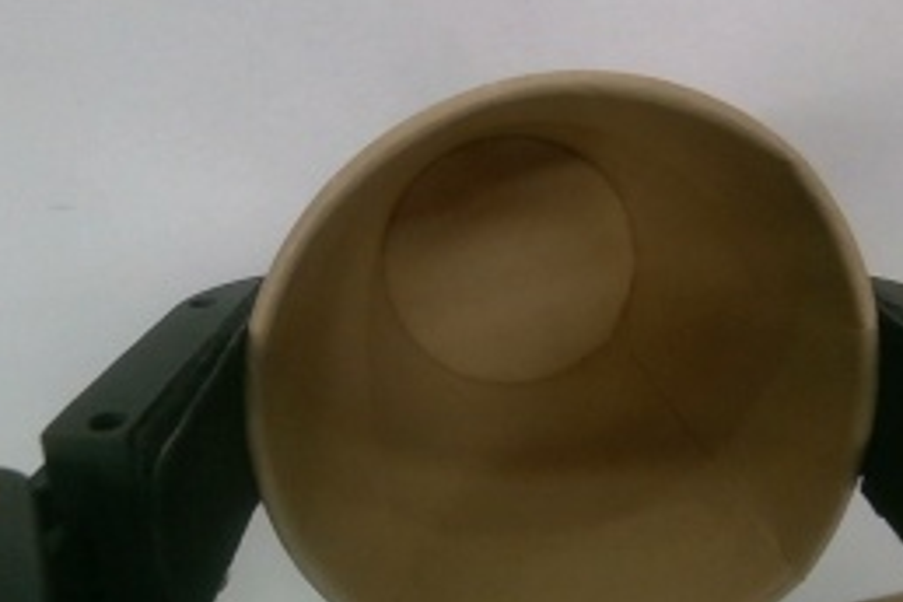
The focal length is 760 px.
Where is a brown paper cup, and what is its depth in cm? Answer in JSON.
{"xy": [561, 400], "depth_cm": 15.0}
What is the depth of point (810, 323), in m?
0.09
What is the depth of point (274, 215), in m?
0.21
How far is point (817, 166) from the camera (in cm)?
22.5
